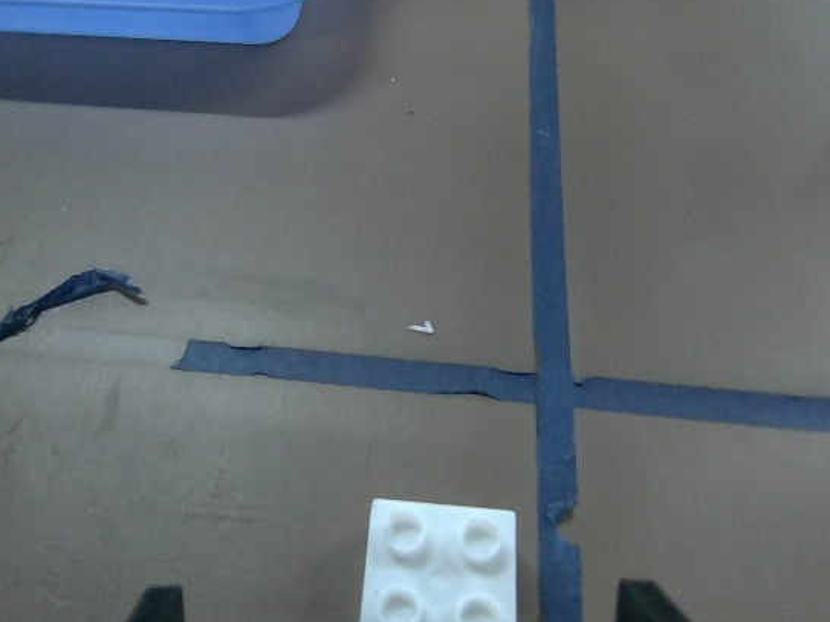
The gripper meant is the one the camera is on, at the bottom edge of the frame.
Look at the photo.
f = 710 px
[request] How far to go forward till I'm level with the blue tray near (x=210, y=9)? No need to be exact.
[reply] 94 millimeters
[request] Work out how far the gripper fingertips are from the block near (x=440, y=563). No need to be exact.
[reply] 17 millimeters
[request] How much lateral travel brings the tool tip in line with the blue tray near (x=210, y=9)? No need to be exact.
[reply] Left 58 millimeters
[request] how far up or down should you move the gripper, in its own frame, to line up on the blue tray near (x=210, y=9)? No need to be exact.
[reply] Up 164 millimeters
